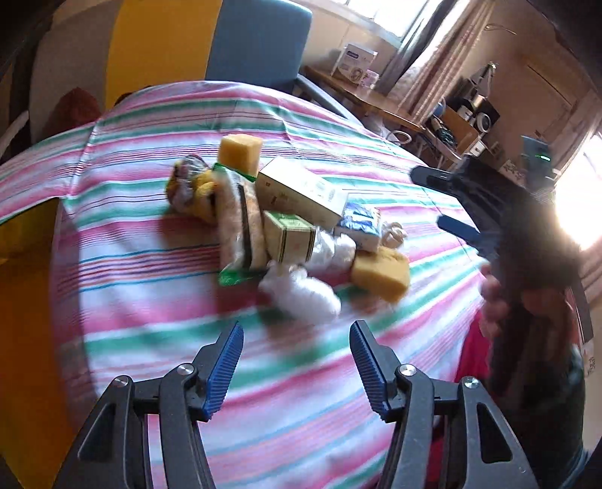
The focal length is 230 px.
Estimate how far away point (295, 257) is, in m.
0.187
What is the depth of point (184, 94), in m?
0.292
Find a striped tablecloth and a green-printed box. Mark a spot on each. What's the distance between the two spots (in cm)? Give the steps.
Striped tablecloth: pixel (150, 293), depth ≈ 16.5 cm
Green-printed box: pixel (289, 234), depth ≈ 17.7 cm
Offset across the image ≈ 12.6 cm
Depth offset = 17.7 - 16.5 = 1.2 cm
Total distance = √(offset across the image² + depth offset²) = √(12.6² + 1.2²) = 12.7 cm
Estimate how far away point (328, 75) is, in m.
0.858
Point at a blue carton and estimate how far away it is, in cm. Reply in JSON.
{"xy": [359, 222], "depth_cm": 24.6}
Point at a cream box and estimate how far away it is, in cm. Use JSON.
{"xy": [301, 192], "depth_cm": 22.4}
